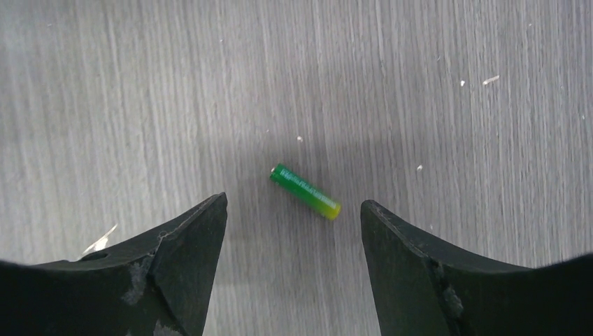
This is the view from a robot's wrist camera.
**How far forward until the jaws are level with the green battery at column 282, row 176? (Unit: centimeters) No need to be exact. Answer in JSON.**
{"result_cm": 2}

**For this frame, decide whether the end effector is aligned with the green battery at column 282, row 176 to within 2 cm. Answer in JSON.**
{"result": true}

